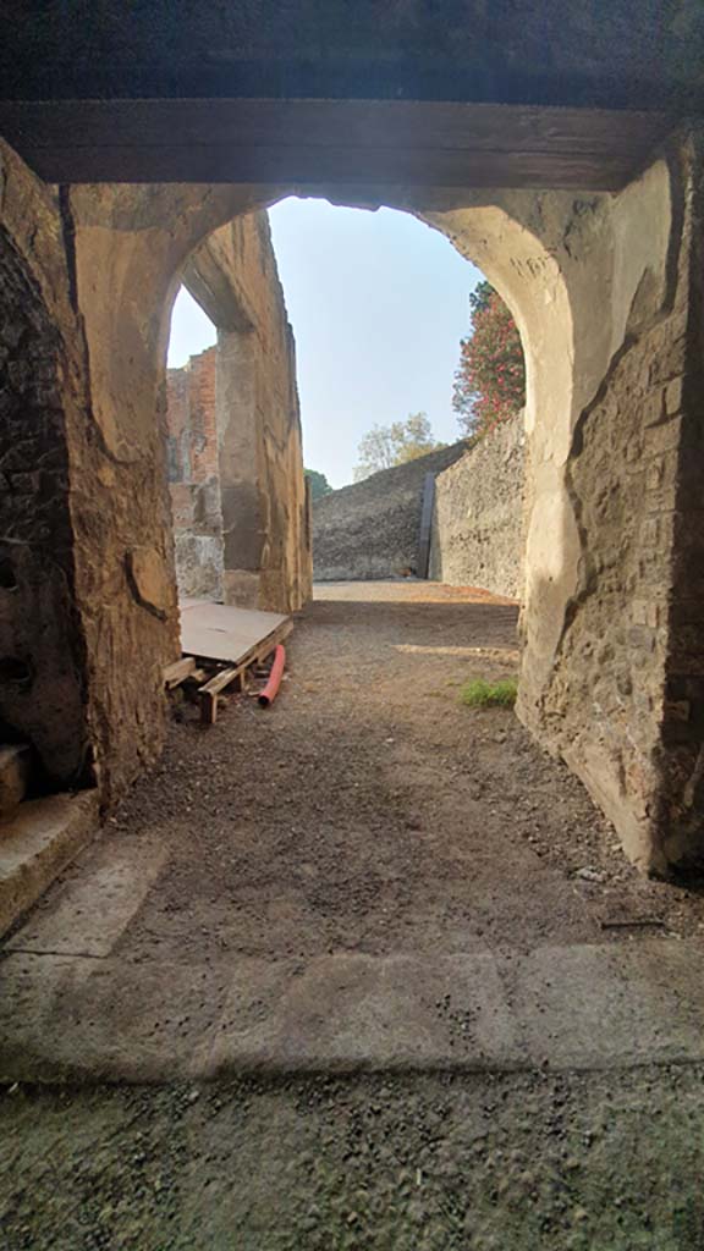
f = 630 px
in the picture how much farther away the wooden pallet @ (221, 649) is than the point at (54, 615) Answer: 1.46m.
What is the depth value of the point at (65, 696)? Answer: 2.44m.
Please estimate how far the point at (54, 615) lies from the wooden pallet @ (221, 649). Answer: 1.51m.
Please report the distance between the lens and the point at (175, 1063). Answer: 1.76m.
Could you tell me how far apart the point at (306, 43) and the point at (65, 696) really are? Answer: 2.30m.
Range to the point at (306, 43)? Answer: 1.89m.
